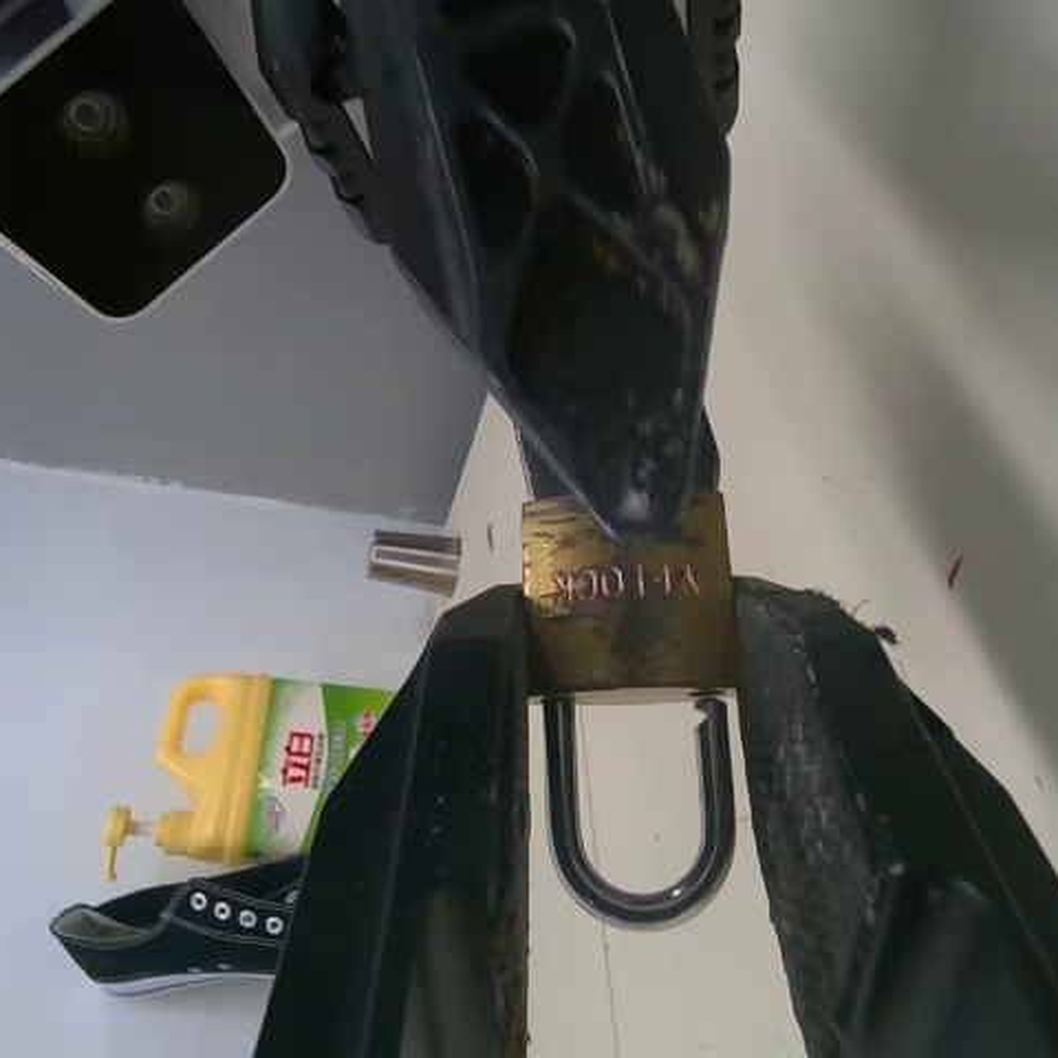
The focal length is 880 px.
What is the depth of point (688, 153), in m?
0.07
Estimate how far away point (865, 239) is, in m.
0.22
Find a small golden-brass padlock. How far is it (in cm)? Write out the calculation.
Location: (624, 618)
Endpoints: (528, 603), (732, 594)
Span in the image = sqrt((732 - 528)**2 + (603 - 594)**2) = 204 px
True span ~ 2.2 cm
Distance = focal length * true span / span in the image = 880 * 2.2 / 204 = 9.5 cm
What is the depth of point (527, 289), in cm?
6.8
